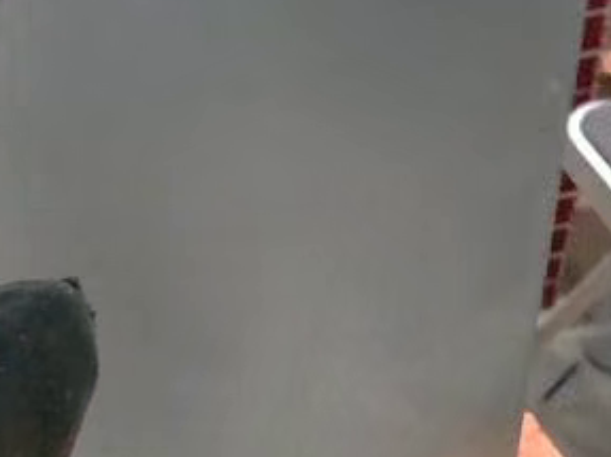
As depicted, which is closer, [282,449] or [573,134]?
[282,449]

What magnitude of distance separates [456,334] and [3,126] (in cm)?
34.8

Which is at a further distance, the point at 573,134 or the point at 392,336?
the point at 573,134

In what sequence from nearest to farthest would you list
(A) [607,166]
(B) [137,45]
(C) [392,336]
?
(B) [137,45], (C) [392,336], (A) [607,166]

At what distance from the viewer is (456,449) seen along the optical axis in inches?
26.87

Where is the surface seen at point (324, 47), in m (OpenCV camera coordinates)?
(0.010, -0.090, 0.430)

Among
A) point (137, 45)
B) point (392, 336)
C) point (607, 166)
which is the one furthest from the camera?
point (607, 166)

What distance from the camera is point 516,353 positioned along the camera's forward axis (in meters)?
0.652

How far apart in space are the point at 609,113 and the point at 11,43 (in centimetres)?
70.6

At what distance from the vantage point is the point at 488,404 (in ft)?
2.203

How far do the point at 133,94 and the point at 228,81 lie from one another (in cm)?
4.7

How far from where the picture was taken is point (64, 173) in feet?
1.299

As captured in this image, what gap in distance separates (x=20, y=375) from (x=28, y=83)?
0.314 m

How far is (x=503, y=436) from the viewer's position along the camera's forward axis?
2.328 ft

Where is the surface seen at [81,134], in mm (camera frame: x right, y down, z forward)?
(-101, -42, 391)

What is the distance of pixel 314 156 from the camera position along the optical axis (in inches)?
18.06

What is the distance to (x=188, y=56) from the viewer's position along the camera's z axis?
1.303 feet

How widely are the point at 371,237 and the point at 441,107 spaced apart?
8.6 cm

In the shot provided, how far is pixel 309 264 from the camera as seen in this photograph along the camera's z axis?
49.5 centimetres

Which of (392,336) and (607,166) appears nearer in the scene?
(392,336)

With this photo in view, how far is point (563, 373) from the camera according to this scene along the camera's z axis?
1153mm

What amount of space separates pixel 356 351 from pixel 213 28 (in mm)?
243

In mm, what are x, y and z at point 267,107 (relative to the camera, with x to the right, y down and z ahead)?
(-19, -60, 431)
